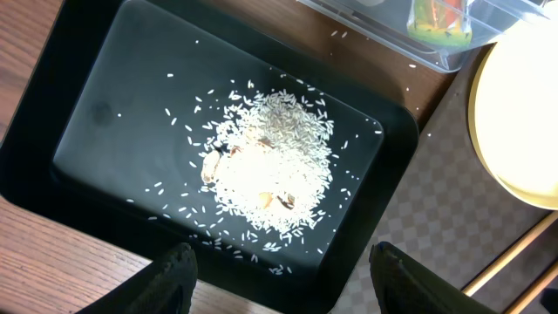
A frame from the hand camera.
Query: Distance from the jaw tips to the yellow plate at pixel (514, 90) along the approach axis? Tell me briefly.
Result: The axial distance from the jaws to the yellow plate at pixel (514, 90) is 8 inches.
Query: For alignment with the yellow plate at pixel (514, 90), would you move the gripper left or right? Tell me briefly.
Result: The yellow plate at pixel (514, 90) lies to the gripper's right.
